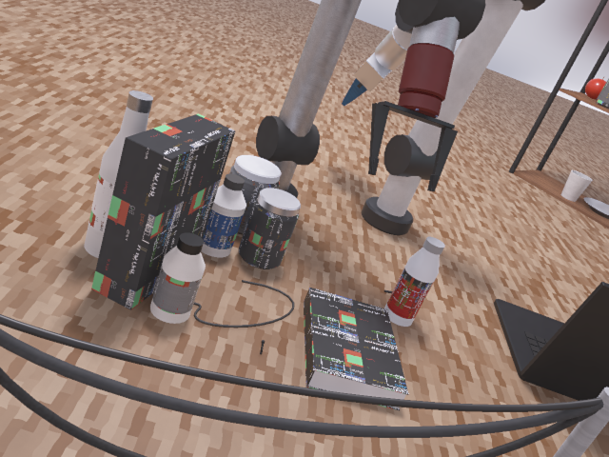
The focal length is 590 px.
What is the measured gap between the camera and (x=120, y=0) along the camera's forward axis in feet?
7.68

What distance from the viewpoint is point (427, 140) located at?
1151 mm

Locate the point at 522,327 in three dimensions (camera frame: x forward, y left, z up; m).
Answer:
(1.041, -0.386, -0.174)

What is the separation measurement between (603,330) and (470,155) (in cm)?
133.7

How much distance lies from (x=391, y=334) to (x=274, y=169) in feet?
1.12

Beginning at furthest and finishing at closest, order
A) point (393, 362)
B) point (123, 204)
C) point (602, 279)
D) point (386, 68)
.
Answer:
point (602, 279)
point (386, 68)
point (393, 362)
point (123, 204)

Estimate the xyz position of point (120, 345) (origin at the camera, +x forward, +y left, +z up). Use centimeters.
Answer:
(67.9, 21.2, -13.4)

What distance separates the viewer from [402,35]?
3.846 ft

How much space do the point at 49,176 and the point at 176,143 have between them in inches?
14.72

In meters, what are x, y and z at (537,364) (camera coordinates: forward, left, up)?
(0.884, -0.349, -0.203)

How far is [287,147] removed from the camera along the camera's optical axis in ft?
3.52

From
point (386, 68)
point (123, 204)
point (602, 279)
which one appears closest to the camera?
point (123, 204)

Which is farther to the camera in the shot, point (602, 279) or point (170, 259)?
point (602, 279)

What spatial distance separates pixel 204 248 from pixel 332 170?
607 mm

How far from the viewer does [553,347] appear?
33.77 inches

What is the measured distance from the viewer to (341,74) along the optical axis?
257.5cm

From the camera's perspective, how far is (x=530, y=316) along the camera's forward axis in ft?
3.57

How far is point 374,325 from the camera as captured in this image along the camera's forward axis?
0.85 metres

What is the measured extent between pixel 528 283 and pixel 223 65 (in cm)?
125.2

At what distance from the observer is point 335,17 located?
97.7cm

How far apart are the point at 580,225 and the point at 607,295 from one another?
1.10 metres
